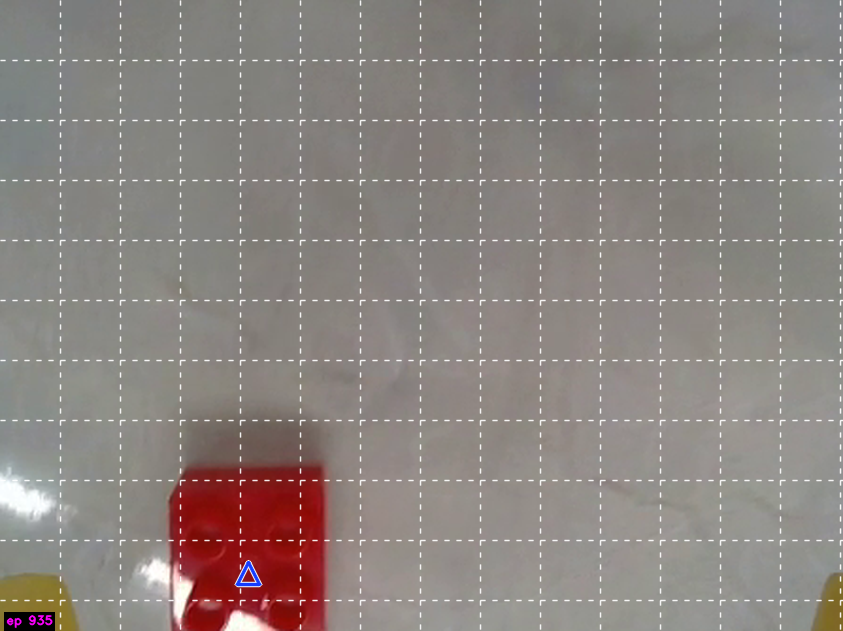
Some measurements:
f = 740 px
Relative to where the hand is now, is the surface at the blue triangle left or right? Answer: Going by the photo, left.
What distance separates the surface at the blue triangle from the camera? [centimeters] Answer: It's roughly 15.1 centimeters from the lens.
